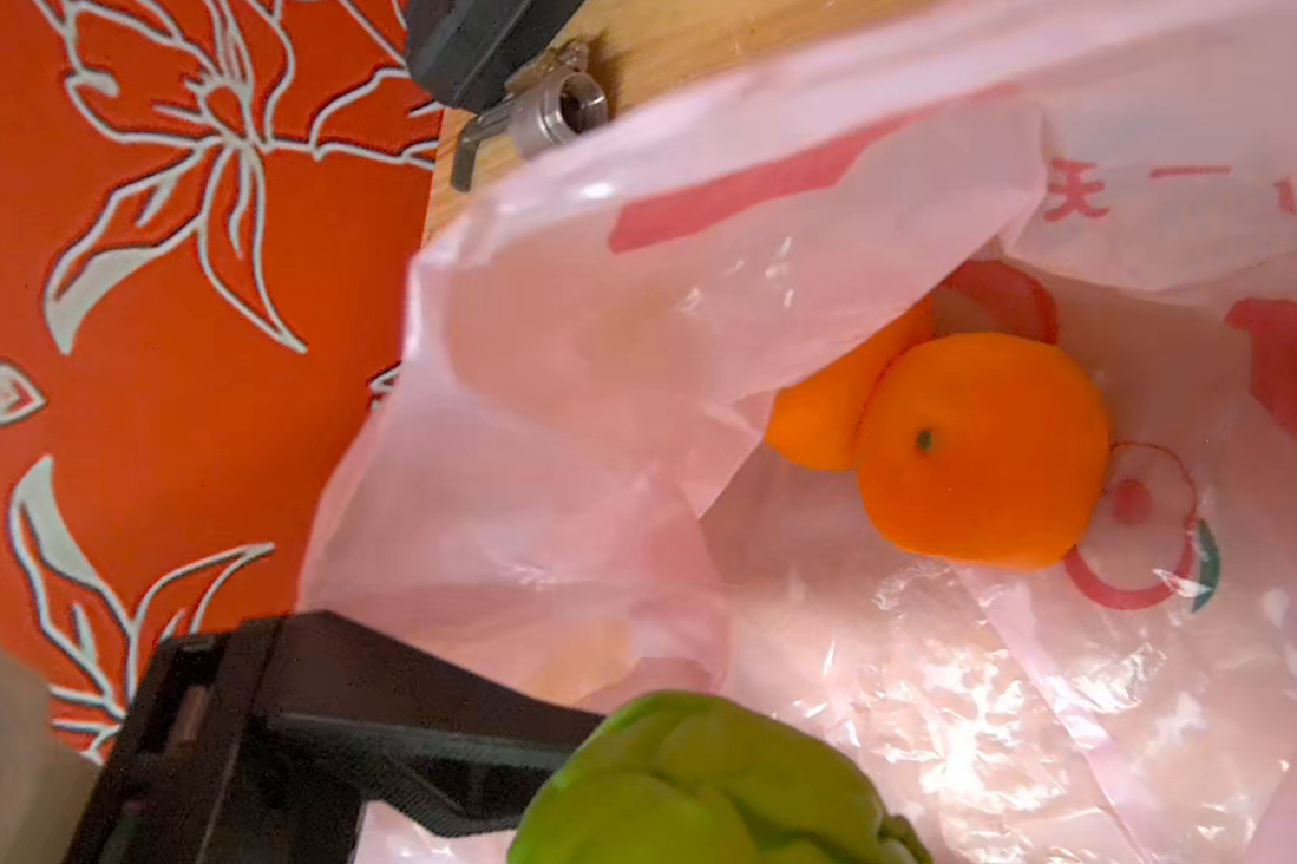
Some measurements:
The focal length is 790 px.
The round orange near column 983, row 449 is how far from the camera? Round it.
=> about 9 inches
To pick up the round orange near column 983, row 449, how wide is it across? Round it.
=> about 3 inches
